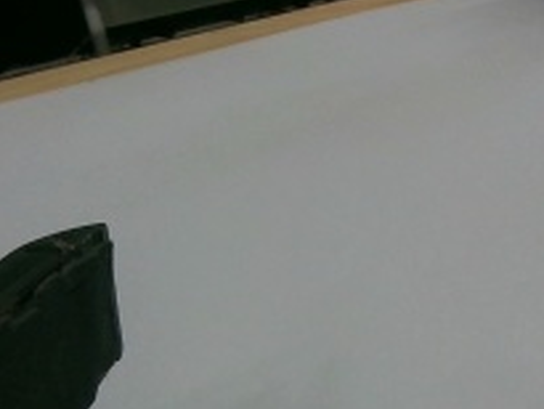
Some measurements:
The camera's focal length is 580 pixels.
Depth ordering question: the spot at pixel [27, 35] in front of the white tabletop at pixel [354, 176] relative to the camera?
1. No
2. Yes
1. No
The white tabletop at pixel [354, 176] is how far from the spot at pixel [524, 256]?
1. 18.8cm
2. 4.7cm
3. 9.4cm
3. 9.4cm
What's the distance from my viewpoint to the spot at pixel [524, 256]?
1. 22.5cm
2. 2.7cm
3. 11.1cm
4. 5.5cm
1. 22.5cm
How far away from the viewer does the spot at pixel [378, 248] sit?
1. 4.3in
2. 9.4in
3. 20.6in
2. 9.4in
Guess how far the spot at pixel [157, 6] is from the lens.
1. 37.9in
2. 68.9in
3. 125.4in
2. 68.9in
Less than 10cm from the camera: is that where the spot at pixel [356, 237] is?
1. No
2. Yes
1. No
